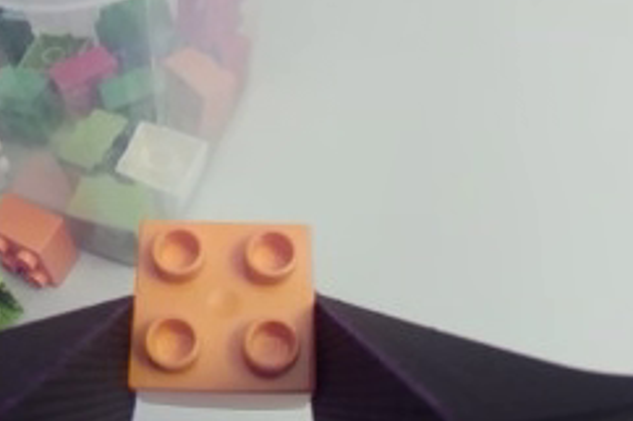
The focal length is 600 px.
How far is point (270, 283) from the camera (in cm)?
9.6
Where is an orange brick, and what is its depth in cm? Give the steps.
Position in the image: (231, 307)
Endpoints: (222, 223), (222, 393)
Size in pixels = 393 − 223 = 170 px
Physical size ≈ 2.8 cm
Distance from the camera = focal length × physical size ÷ size in pixels = 600 × 2.8 ÷ 170 = 9.9 cm
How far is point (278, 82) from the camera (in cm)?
33.0
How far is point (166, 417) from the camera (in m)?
0.214
